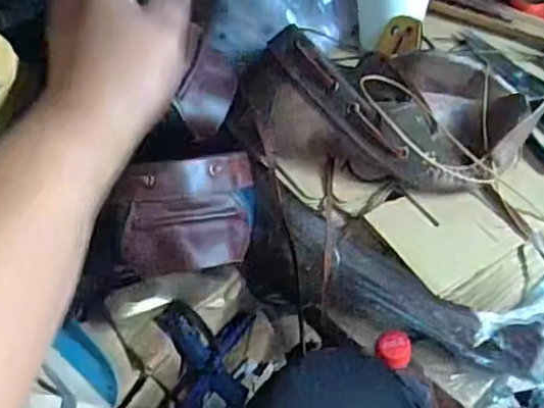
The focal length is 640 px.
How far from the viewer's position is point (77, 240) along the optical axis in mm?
300

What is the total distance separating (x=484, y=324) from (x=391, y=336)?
13.8 centimetres

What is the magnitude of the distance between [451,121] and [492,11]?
0.149 m

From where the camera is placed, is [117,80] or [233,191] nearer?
[117,80]

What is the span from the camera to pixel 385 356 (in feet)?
1.824

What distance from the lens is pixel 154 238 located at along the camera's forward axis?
0.437 metres

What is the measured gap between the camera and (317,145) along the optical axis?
463mm

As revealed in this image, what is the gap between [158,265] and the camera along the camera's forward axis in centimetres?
44.4

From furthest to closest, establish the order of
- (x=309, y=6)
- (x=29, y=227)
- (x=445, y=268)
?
(x=309, y=6) → (x=445, y=268) → (x=29, y=227)

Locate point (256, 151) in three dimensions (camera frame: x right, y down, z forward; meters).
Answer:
(-0.011, -0.039, 0.479)

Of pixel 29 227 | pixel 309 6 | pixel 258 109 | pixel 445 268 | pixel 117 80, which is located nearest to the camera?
pixel 29 227

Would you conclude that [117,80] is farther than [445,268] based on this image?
No

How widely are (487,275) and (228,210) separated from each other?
7.29 inches

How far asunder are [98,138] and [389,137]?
0.216 m

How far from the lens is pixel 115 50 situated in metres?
0.303

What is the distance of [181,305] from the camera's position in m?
0.540

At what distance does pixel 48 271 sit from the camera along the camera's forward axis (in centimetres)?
28.0

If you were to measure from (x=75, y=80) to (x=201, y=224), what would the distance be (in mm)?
165

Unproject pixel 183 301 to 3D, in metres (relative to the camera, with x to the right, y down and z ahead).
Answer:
(-0.074, 0.081, 0.540)

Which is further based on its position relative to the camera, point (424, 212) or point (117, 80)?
point (424, 212)

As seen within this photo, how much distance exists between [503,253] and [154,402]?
32.1cm

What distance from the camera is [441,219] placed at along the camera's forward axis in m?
0.455

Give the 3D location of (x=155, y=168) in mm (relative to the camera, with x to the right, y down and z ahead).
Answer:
(-77, -23, 430)
